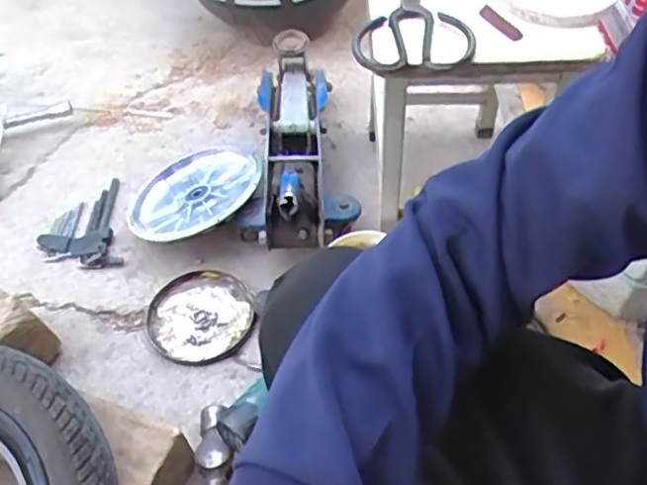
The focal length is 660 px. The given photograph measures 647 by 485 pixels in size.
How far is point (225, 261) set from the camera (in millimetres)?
946

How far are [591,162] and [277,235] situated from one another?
0.631 metres

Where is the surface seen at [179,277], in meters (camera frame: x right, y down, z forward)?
(-0.207, 0.050, 0.949)

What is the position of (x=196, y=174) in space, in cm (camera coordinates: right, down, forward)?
(-20.2, -10.8, 104.8)

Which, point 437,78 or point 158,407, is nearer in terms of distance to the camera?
point 437,78

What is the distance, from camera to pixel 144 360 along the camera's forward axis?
87.0cm

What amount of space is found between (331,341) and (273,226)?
568mm

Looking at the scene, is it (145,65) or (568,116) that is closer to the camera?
(568,116)

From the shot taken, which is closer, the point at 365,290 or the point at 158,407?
the point at 365,290

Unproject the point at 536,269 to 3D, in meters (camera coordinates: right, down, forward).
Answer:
(0.108, 0.014, 0.334)

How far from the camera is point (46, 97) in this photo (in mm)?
1237

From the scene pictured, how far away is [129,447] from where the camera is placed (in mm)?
690

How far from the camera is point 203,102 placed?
1.238 meters

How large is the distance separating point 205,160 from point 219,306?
273 mm

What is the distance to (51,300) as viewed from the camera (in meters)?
0.929

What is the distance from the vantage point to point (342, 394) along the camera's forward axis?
321 mm

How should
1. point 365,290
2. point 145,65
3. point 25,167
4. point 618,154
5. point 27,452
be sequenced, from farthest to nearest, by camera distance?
point 145,65
point 25,167
point 27,452
point 365,290
point 618,154

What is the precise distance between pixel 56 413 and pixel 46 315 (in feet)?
0.978

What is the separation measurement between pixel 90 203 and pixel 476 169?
0.827 metres

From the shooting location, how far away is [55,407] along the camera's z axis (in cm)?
64.0

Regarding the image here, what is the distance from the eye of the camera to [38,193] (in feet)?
3.432

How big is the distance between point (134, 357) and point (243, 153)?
36.5 centimetres

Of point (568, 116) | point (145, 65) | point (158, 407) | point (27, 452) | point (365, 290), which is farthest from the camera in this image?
point (145, 65)
